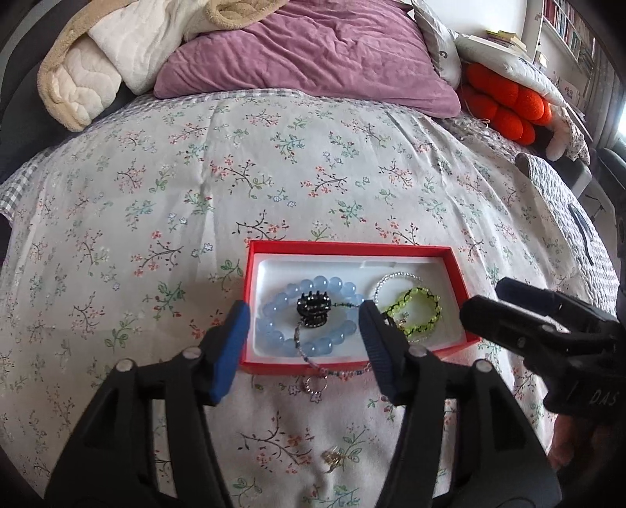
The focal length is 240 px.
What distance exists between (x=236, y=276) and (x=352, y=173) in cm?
20.2

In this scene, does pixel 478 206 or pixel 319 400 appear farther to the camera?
pixel 478 206

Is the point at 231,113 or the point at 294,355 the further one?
the point at 231,113

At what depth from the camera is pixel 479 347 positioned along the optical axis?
182 mm

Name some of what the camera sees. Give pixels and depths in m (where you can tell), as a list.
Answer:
- thin beaded necklace (344, 373)
- red box (458, 279): 0.178 m
- gold ring (333, 458)
- clear bead bracelet (395, 276)
- cream blanket (98, 63)
- pale blue bead bracelet (325, 284)

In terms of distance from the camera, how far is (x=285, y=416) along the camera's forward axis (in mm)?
149

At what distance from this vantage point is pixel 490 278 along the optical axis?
0.243m

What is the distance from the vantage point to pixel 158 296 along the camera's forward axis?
0.192 meters

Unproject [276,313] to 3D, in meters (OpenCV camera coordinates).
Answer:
(-0.018, 0.047, 0.163)

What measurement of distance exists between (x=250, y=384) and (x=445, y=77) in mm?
849

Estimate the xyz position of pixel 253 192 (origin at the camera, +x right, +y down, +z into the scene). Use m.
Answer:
(-0.058, -0.063, 0.275)

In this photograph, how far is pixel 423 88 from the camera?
1.584ft

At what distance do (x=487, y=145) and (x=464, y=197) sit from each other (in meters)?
0.268

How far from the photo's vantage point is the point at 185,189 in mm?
269

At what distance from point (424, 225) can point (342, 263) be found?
0.501 ft

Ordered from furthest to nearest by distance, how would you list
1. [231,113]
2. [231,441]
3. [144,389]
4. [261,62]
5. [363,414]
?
[261,62]
[231,113]
[363,414]
[231,441]
[144,389]

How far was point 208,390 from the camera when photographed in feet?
0.197

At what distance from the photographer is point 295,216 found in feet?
0.858
